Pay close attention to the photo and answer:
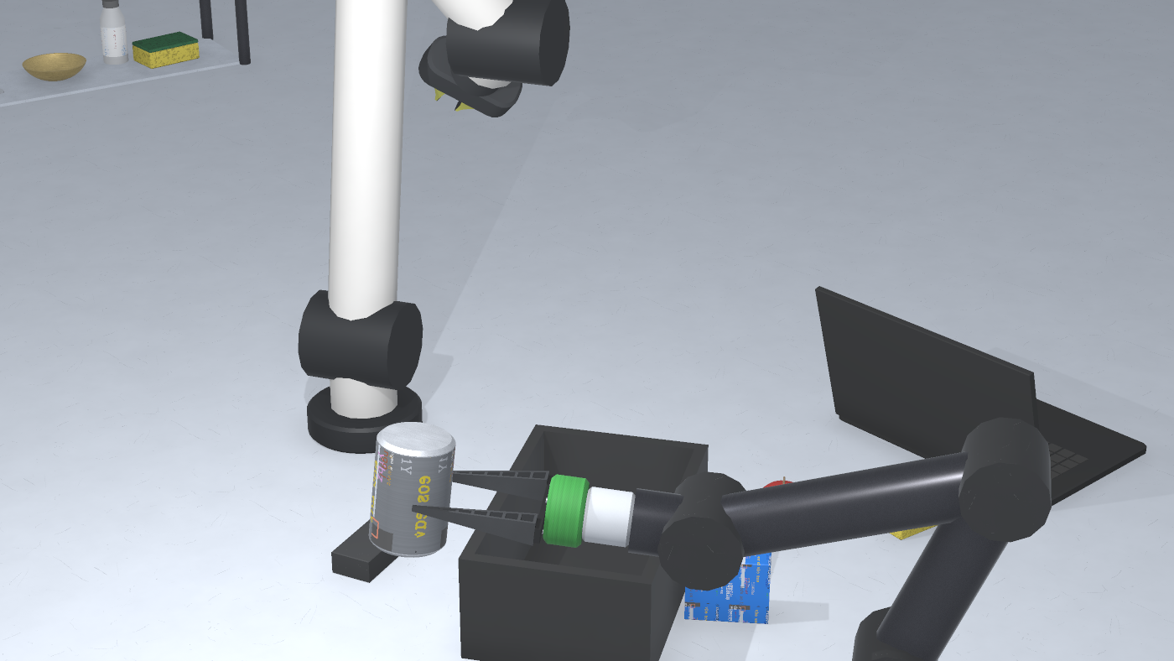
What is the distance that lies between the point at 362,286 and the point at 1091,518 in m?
0.90

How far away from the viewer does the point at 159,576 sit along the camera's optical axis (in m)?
2.30

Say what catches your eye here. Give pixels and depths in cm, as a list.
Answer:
- can [408,483]: 192.3 cm

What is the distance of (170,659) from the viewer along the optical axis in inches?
84.86

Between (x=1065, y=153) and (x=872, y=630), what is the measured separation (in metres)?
1.76

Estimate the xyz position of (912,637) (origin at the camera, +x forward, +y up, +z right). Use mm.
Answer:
(1897, -279, 297)

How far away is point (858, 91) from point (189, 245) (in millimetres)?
1319

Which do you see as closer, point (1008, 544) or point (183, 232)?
point (1008, 544)

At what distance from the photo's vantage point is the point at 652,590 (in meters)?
2.08

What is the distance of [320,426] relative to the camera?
255.9cm

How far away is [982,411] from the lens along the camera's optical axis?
2.41 metres

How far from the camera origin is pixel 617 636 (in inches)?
82.69

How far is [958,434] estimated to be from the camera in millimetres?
2470

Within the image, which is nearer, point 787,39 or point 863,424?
point 863,424

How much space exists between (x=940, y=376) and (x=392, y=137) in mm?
704

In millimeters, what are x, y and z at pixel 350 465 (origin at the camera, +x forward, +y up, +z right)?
(2532, -164, -288)

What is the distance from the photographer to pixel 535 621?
2.12m
